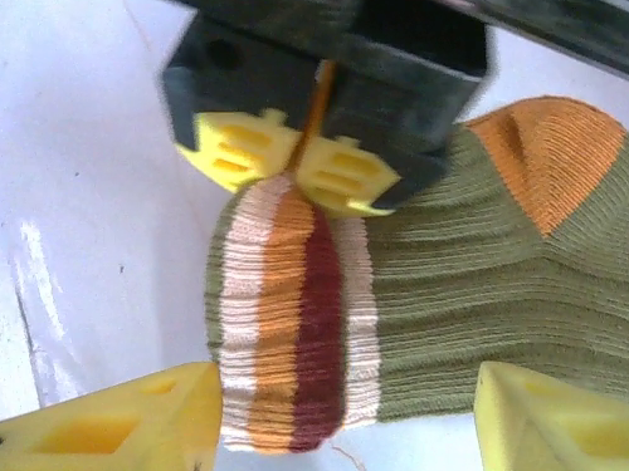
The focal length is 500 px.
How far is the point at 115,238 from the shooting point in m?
0.16

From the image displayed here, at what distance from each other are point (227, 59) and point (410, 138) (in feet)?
0.10

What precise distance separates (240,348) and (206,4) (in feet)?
0.24

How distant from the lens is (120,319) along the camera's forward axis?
149 millimetres

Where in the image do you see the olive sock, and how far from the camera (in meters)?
(510, 288), 0.143 meters

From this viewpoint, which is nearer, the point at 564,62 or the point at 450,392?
the point at 450,392

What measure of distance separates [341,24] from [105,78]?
13.3cm

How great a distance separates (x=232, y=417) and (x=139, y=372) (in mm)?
51

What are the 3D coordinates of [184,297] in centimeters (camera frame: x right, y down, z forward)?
(-3.9, 1.8, 15.2)

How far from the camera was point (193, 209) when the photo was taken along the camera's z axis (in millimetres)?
160

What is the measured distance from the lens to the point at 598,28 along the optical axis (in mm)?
61

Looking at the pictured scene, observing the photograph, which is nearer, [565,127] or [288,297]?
[288,297]

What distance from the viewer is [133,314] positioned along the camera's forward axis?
15.0 centimetres

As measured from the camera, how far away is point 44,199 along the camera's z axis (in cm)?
15.7

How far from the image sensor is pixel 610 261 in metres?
0.15

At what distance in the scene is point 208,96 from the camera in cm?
8.3

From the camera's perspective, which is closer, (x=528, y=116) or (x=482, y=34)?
(x=482, y=34)

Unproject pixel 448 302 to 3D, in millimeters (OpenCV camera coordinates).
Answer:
(38, 19, 141)
